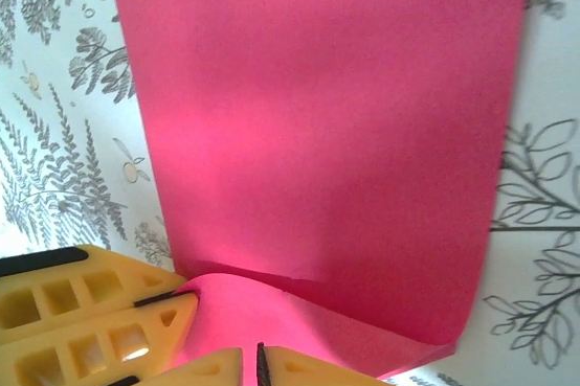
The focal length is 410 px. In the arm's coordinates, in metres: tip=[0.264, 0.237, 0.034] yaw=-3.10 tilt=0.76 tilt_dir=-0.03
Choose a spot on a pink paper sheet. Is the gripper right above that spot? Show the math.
Pink paper sheet: pixel (325, 98)
Where the gripper would land: (309, 319)
Gap right in the picture ≈ 0.001 m
Gap up in the picture ≈ 0.057 m
Picture right, in the arm's axes = (cos(yaw), sin(yaw)) = (cos(-3.10), sin(-3.10)) = (-0.999, -0.042)
Picture up, in the arm's axes = (-sin(yaw), cos(yaw)) = (0.042, -0.999)
Move = gap right × picture right + gap up × picture up = 0.001 × (-0.999, -0.042) + 0.057 × (0.042, -0.999) = (0.001, -0.057) m
Goal = tip + move = (0.264, 0.237) + (0.001, -0.057) = (0.265, 0.180) m
Length of the move = √(0.001² + (-0.057)²) = 0.057 m
Lined up (within 0.02 m)? 0.057 ≥ 0.02, so no
